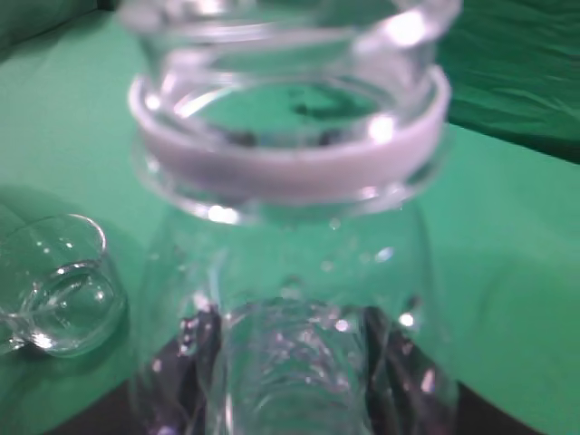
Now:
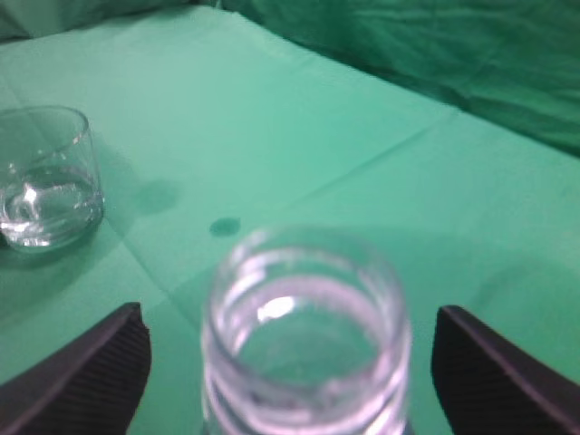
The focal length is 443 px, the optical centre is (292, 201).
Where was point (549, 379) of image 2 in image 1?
on the gripper
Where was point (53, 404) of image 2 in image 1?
on the gripper
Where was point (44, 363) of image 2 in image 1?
on the gripper
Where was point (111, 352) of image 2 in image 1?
on the gripper
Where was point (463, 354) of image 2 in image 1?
on the gripper
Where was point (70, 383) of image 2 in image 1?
on the gripper
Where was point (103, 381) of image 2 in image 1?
on the gripper
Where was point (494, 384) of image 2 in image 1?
on the gripper
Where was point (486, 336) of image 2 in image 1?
on the gripper
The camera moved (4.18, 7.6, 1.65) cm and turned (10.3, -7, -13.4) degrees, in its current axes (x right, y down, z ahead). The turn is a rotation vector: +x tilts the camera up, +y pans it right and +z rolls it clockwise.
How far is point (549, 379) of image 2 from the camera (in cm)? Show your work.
Match in image 1: it moves with the camera, so can't triangulate
Estimated depth ≈ 8.1 cm
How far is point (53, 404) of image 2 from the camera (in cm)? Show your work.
Match in image 1: it moves with the camera, so can't triangulate
Estimated depth ≈ 7.3 cm
